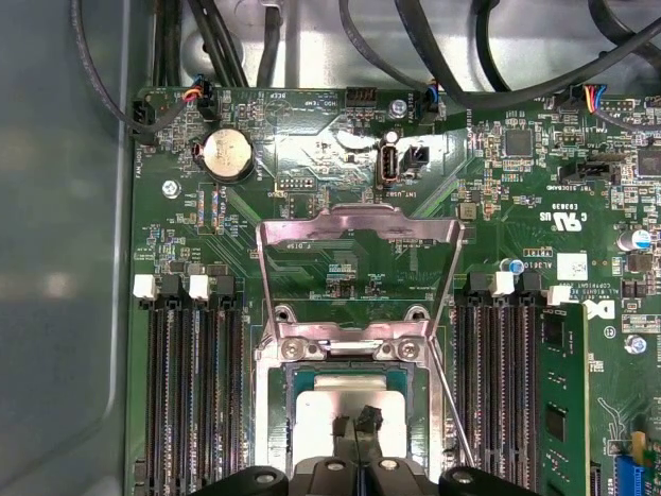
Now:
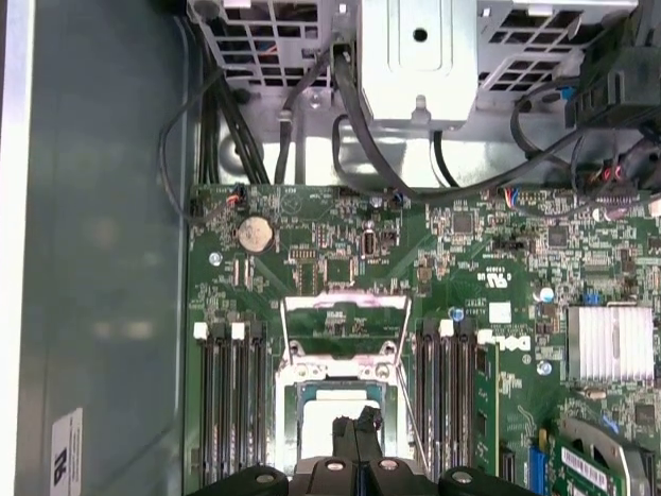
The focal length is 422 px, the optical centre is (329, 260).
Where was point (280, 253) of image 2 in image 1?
[263, 181]
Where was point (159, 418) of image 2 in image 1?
[75, 415]
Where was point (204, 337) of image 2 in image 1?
[149, 295]
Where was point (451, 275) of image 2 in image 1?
[503, 214]
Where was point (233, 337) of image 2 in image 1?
[193, 295]
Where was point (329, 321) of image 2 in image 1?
[332, 278]
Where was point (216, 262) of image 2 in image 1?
[173, 195]
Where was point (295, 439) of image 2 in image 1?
[284, 444]
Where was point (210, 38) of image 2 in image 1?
out of view
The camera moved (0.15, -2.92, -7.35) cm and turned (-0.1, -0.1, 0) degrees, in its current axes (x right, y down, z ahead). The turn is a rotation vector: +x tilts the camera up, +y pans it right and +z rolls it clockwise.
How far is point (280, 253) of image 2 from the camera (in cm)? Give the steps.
In image 1: (263, 181)
Lens distortion: small
Without the rotation = (263, 181) rotated by (0.1, 0.1, 0) degrees = (264, 180)
Disparity in y = 180 − 253 = -73 px
Pixels from centre = 180 − 260 = -80 px
Depth = (focal length × move down − pixels from centre × move ahead) ÷ disparity = (422 × (-2.92) − (-80) × (-7.35)) ÷ (-73) = (-1232.24 − 588) ÷ (-73) = -1820.24 ÷ (-73) = 24.9 cm
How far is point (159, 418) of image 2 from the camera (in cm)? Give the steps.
In image 1: (75, 415)
Lens distortion: small
Without the rotation = (75, 415) rotated by (0.1, 0.1, 0) degrees = (76, 414)
Disparity in x = 76 − 159 = -83 px
Pixels from centre = 76 − 329 = -253 px
Depth = (focal length × move right − pixels from centre × move ahead) ÷ disparity = (422 × 0.15 − (-253) × (-7.35)) ÷ (-83) = (63.3 − 1859.55) ÷ (-83) = -1796.25 ÷ (-83) = 21.6 cm
